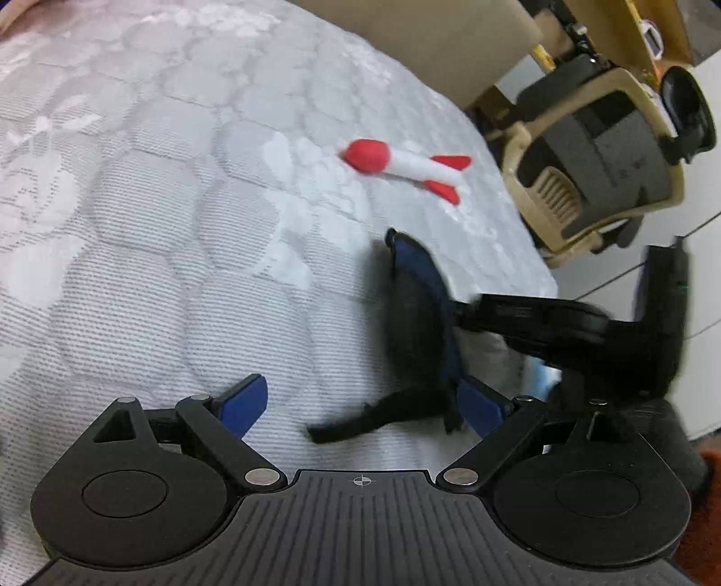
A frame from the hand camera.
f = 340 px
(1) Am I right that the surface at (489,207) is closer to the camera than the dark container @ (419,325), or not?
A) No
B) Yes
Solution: A
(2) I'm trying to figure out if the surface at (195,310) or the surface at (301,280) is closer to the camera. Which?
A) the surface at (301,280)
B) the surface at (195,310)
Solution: B
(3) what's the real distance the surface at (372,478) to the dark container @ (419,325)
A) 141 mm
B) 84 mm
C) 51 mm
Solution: A
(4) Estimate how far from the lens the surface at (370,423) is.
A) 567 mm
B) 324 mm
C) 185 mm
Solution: C
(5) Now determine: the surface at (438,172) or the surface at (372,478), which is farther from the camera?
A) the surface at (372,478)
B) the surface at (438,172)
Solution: B
